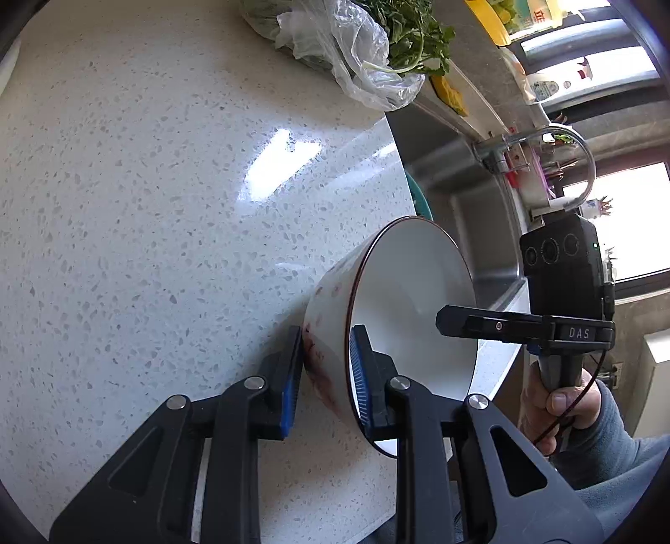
Which is farther out, the spot at pixel (288,64) or the white speckled counter at (147,209)?
the spot at pixel (288,64)

So how much further back is the spot at pixel (331,335) than the spot at pixel (500,443), then?
approximately 4.8 centimeters

Please report the distance between the lens and the spot at pixel (231,59).
approximately 16.3 centimeters

